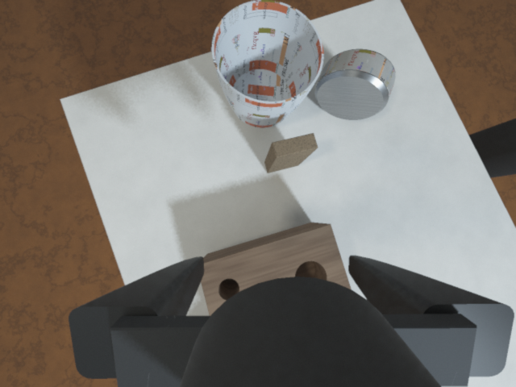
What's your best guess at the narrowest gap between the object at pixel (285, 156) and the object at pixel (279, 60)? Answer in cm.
3.4 centimeters.
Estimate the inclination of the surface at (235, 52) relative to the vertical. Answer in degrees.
9 degrees.
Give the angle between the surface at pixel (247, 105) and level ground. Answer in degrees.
86 degrees.
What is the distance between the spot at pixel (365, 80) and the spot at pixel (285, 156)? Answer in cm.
11.6 centimeters.
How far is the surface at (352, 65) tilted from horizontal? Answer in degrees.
27 degrees.
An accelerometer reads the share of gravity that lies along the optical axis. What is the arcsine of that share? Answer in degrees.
83 degrees.
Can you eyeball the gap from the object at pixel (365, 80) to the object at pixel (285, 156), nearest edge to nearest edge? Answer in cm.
7.3 centimeters.
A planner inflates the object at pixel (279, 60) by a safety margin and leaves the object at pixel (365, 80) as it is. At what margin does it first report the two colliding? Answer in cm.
1.2 centimeters.
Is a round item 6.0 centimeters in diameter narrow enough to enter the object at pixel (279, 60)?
Yes.
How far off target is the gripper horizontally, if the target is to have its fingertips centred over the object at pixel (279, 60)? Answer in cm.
19.4 centimeters.
